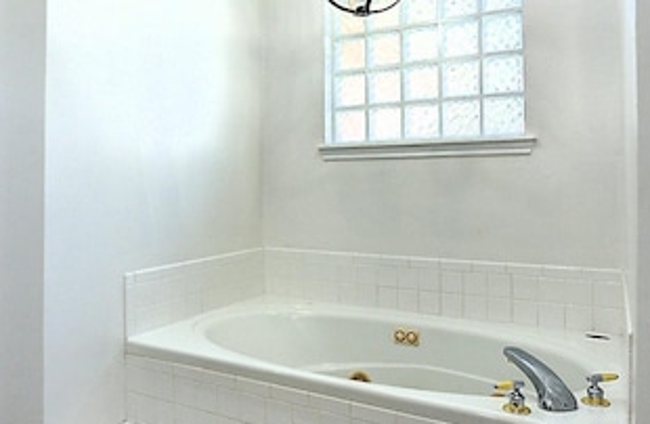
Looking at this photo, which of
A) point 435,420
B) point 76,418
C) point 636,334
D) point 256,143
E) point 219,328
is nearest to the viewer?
point 636,334

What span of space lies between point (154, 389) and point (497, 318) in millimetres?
1534

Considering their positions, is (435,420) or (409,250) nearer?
(435,420)

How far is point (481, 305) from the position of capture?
102 inches

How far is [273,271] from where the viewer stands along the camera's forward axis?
308 cm

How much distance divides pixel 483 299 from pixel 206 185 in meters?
1.44

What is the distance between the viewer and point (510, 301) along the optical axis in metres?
2.53

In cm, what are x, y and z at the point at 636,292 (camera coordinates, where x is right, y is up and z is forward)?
(57, -14, 104)

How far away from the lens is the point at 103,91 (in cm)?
211

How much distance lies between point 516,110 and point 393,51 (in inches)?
27.9

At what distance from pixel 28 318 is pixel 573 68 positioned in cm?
241

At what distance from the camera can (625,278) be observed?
222cm

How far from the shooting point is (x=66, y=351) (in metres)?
2.02

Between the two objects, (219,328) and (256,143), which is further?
(256,143)

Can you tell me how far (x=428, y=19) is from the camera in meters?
2.72

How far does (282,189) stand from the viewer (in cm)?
305

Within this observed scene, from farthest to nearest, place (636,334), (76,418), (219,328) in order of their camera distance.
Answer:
(219,328), (76,418), (636,334)

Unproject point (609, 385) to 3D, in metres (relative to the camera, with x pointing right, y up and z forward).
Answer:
(0.93, -0.56, 1.90)

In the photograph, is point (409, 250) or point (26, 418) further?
point (409, 250)

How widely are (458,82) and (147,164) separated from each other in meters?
1.54

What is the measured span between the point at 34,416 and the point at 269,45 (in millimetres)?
2153

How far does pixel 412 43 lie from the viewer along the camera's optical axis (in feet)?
9.14

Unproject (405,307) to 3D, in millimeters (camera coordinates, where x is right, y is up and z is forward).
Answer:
(389, -459, 2737)
